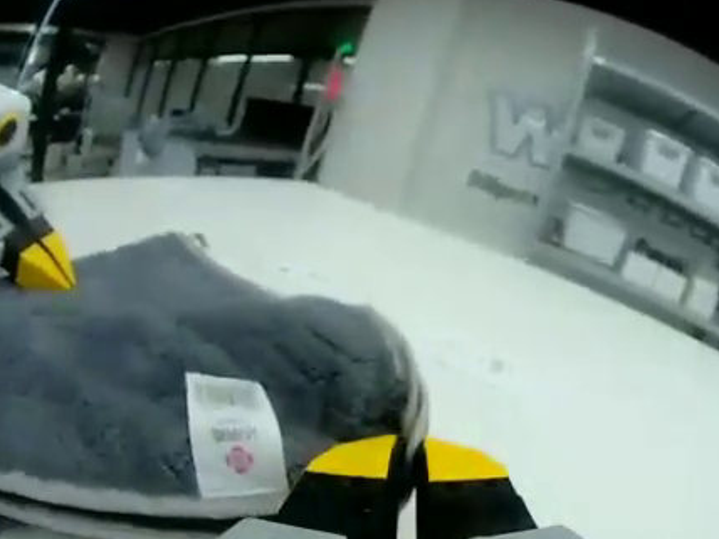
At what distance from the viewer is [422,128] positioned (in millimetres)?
2435

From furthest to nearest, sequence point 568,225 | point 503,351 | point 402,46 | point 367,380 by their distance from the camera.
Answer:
1. point 402,46
2. point 568,225
3. point 503,351
4. point 367,380

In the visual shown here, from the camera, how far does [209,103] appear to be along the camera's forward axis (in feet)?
13.182

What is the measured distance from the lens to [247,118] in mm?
3340

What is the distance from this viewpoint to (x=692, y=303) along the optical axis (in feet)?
4.953

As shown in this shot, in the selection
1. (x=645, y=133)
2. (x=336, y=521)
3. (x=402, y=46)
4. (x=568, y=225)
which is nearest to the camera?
(x=336, y=521)

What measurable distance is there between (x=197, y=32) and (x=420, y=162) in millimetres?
4124

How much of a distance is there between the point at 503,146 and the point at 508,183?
0.267 m

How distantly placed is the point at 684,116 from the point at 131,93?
665.4cm

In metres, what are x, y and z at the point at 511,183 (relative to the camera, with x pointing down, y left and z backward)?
(-0.601, -1.043, -2.262)

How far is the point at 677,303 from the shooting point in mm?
1539

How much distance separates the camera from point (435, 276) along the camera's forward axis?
1.684 feet

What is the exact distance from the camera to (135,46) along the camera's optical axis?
398.4 centimetres

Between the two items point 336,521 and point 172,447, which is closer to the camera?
point 336,521

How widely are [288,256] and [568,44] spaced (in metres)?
2.772

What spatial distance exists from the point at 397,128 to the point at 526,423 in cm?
255.3

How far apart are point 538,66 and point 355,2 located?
203.6 cm

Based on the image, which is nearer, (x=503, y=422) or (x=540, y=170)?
(x=503, y=422)

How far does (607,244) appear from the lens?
1777 millimetres

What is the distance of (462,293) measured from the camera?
470mm

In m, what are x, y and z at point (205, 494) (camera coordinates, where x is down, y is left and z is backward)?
(0.082, 0.059, -0.103)

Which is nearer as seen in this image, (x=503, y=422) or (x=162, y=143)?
(x=503, y=422)

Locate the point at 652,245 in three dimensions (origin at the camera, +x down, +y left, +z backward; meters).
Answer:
(-0.175, -2.042, -1.876)
